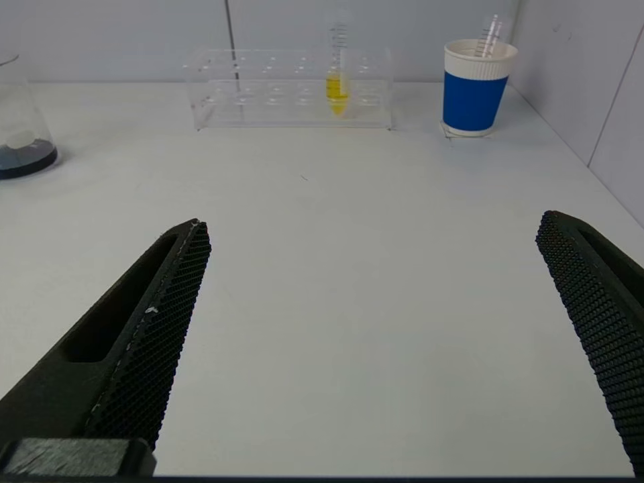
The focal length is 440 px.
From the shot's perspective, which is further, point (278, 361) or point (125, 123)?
point (125, 123)

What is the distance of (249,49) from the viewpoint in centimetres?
65.6

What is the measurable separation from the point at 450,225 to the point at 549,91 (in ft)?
0.949

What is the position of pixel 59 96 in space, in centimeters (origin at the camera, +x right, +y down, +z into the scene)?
(-37.5, -20.7, 63.9)

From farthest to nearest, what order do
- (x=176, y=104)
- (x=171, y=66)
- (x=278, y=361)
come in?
1. (x=171, y=66)
2. (x=176, y=104)
3. (x=278, y=361)

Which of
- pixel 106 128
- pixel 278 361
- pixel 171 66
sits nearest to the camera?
pixel 278 361

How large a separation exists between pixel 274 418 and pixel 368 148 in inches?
12.89

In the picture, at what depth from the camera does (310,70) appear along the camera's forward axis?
669mm

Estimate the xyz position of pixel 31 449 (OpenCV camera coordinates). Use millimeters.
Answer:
(-41, 29, 62)

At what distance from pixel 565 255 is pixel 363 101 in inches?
18.03

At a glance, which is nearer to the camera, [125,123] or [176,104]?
[125,123]

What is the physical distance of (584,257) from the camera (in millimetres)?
99

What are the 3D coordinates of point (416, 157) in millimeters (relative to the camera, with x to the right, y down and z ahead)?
(101, -89, 464)

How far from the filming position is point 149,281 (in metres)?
0.102

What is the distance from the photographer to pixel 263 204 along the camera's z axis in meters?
0.399

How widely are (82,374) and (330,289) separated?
0.239 m

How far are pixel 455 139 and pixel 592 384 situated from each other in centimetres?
32.5

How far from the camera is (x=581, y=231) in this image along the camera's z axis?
10.8cm

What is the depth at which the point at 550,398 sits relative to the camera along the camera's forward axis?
9.27 inches

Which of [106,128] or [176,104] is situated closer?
[106,128]

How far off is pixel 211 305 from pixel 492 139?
0.372 meters

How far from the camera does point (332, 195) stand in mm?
409

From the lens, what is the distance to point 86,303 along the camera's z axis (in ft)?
1.002
